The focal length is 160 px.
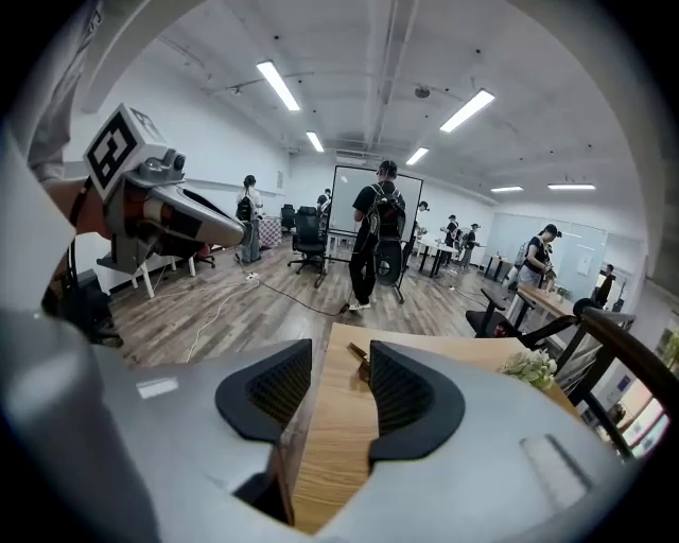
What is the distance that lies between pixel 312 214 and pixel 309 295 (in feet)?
5.489

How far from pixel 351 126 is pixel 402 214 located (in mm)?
3778

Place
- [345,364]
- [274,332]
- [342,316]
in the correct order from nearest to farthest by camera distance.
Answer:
1. [345,364]
2. [274,332]
3. [342,316]

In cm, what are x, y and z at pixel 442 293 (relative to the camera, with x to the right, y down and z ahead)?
(198.1, 51.7, 268.7)

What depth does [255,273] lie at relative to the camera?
2.452m

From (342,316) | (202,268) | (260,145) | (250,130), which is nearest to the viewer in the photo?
(342,316)

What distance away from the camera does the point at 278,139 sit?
4080mm

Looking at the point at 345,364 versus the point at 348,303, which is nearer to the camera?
the point at 345,364

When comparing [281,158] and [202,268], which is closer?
[202,268]

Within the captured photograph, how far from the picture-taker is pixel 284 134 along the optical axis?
13.017 feet

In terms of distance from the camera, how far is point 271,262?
3.025 meters

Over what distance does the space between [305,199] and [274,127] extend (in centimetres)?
263.0

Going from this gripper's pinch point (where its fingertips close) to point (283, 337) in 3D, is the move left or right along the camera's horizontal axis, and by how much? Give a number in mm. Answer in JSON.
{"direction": "left", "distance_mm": 474}

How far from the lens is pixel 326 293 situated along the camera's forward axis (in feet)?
7.266

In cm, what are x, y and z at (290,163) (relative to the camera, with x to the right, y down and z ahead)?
(-177.3, -383.2, 533.4)

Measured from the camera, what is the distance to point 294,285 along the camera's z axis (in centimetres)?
229.2

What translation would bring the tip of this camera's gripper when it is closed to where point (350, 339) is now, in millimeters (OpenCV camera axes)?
(44, 157, 324)

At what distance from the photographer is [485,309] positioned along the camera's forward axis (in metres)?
2.222

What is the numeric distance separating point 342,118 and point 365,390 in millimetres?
4756

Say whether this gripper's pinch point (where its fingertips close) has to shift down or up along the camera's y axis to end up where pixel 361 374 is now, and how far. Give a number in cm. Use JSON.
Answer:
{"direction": "down", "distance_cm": 19.5}

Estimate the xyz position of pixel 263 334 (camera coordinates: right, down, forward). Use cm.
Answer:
(-66.7, 62.4, 131.7)

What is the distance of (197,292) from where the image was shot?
1676mm

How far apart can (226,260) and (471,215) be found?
25.118 ft

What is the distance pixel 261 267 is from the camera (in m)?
2.698

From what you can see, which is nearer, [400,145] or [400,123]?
[400,123]

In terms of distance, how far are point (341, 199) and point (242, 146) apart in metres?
3.111

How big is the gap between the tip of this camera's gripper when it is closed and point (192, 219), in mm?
167
